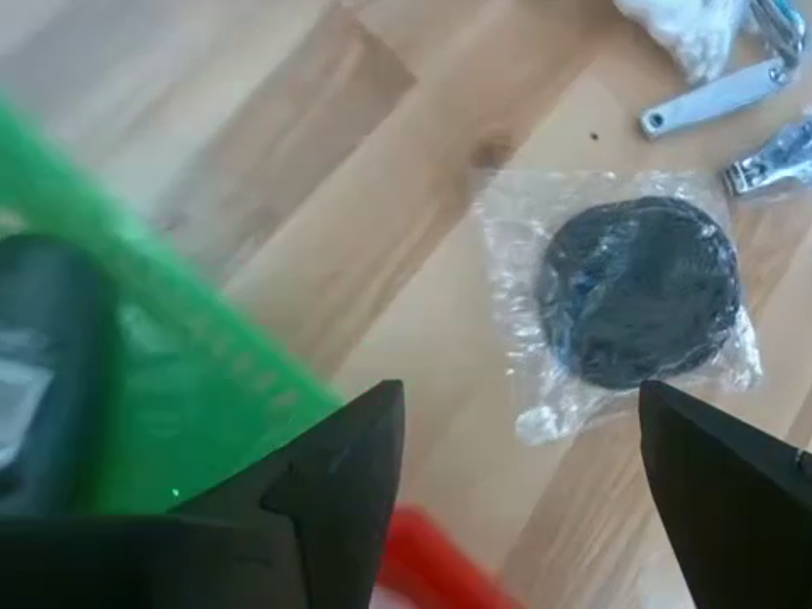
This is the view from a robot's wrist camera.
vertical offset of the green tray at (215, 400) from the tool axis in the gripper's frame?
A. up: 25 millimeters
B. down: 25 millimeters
B
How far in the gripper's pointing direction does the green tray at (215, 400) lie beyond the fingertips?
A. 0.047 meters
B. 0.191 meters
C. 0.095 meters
A
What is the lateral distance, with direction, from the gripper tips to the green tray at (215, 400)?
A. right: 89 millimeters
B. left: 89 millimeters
B
